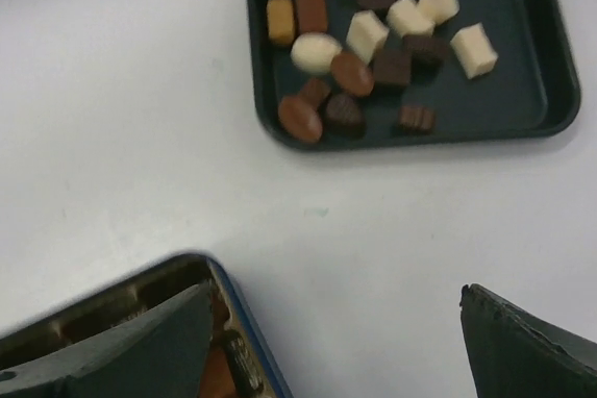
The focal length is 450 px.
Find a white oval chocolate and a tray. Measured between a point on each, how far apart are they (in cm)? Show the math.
White oval chocolate: at (315, 50), depth: about 33.0 cm
Tray: at (518, 102), depth: about 35.4 cm
Offset in the image plane: about 16.2 cm
Depth offset = 35.4 - 33.0 = 2.4 cm
Straight-line distance = sqrt(offset in the image plane^2 + depth offset^2) = sqrt(16.2^2 + 2.4^2) = 16.4 cm
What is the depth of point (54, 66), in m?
0.322
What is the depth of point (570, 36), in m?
0.374
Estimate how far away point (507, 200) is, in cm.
33.4
